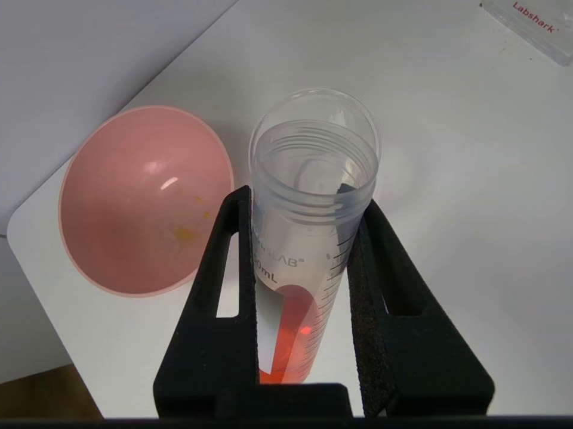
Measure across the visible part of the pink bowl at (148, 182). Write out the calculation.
Physical span ≈ 15.0 cm
Opposite edges: (101, 288), (180, 110)
Apparent span = sqrt((180 - 101)^2 + (288 - 110)^2) = 195 px
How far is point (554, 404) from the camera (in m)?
0.267
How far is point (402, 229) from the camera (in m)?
0.316
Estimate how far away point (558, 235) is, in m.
0.285
